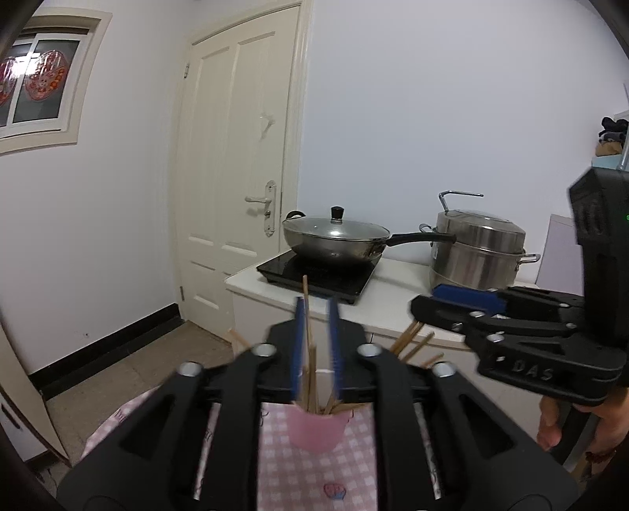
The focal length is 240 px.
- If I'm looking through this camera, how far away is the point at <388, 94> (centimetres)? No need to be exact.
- 78 centimetres.
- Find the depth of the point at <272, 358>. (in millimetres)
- 73 millimetres.
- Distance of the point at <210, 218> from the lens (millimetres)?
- 1264 millimetres.
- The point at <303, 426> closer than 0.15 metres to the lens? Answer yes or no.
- No.
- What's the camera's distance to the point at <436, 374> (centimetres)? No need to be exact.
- 6 centimetres.
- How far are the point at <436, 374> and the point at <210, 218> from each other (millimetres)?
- 1371 millimetres.
